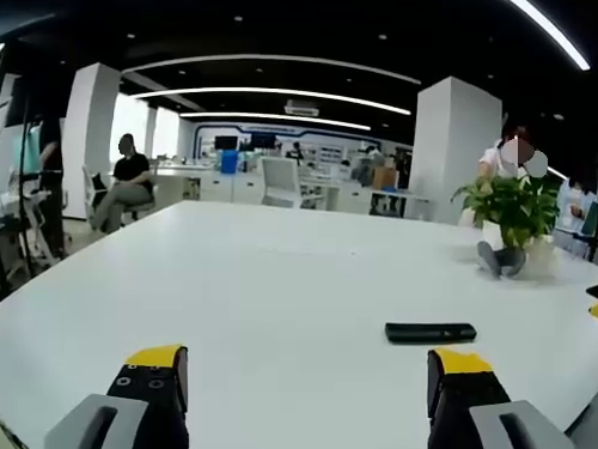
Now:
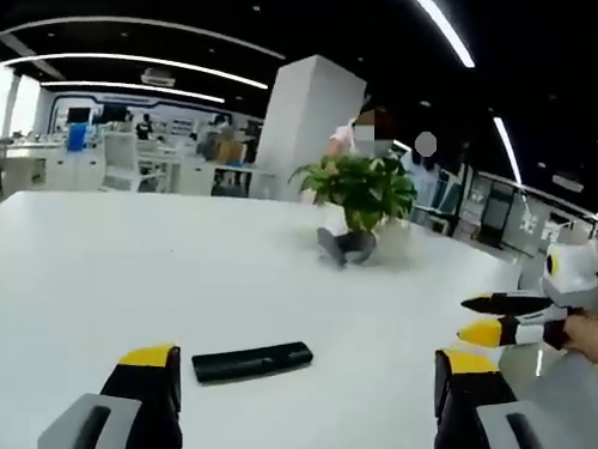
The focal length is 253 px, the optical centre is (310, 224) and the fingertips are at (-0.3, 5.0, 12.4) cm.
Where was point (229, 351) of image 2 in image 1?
[415, 323]
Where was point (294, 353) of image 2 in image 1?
[464, 331]
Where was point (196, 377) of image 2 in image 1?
[388, 339]
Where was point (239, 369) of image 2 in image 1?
[422, 336]
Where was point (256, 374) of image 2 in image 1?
[433, 341]
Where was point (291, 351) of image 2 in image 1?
[462, 329]
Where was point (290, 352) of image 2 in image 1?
[461, 329]
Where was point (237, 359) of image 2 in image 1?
[421, 329]
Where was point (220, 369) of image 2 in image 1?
[408, 334]
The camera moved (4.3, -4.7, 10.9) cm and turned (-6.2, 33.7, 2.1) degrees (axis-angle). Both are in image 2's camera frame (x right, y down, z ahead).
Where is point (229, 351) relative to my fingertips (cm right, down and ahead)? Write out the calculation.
In image 1: (415, 323)
Lens distortion: large, but it mostly cancels out here
With the camera's turn undone = (415, 323) rotated by (6.2, -33.7, -2.1) degrees = (262, 286)
Shift in y = 286 - 351 = -65 px
Pixels from centre = 286 - 224 = 62 px
Depth = (focal length * move down - pixels from centre * move ahead) / shift = (253 * (-4.7) - 62 * 10.9) / (-65) = (-1189.1 - 675.8) / (-65) = -1864.9 / (-65) = 28.7 cm
Right of the camera ≈ -10.5 cm
Down from the camera ≈ 16.4 cm
From the fingertips = (right, down, depth) - fingertips = (-10.5, 16.4, 28.7) - (-0.3, 5.0, 12.4) = (-10.2, 11.4, 16.3) cm
Would closing now pinch that exact spot? no
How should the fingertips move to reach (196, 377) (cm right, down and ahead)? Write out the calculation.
In image 1: (388, 339)
Lens distortion: too large to triangulate
Depth by eye ≈ 22.1 cm
Right of the camera ≈ -12.6 cm
Down from the camera ≈ 16.9 cm
From the fingertips = (right, down, depth) - fingertips = (-12.6, 16.9, 22.1) - (-0.3, 5.0, 12.4) = (-12.3, 11.9, 9.7) cm
Would closing now pinch that exact spot? no
